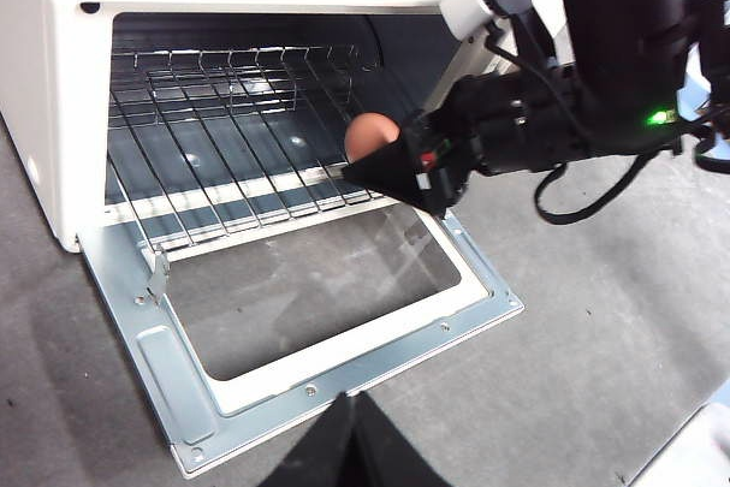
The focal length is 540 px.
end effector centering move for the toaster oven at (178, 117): 14.4 cm to the left, 3.5 cm up
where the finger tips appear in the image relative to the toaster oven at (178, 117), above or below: below
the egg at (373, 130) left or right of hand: right
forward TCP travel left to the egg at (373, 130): 30.8 cm
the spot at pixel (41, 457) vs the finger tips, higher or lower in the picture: lower
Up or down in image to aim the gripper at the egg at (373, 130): up
